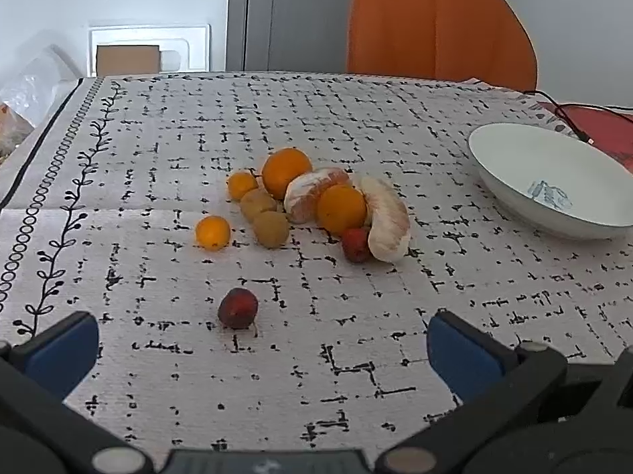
[request] Does the small orange located at (343, 207) span less than 8cm in width?
[1] Yes [2] No
[reply] 1
[request] In camera terms, the target is the red fruit located at (238, 307): what left/right, up/down and forward/back move should the small orange located at (343, 207) make to get there?
[1] 7.3cm right / 5.6cm down / 8.5cm back [2] 7.3cm left / 5.6cm up / 8.5cm back [3] 7.3cm left / 5.6cm down / 8.5cm back [4] 7.3cm right / 5.6cm up / 8.5cm back
[reply] 3
[request] Quick one: in the image, is the small orange located at (343, 207) right of the white bowl located at (555, 181) or left of it?
[1] right [2] left
[reply] 2
[request] Relative to the red fruit located at (238, 307), is the white bowl located at (555, 181) up or down in the image?
[1] up [2] down
[reply] 1
[request] Depth from the camera, the white bowl located at (555, 181) as reference: is the red fruit located at (238, 307) closer or farther?
[1] farther [2] closer
[reply] 2
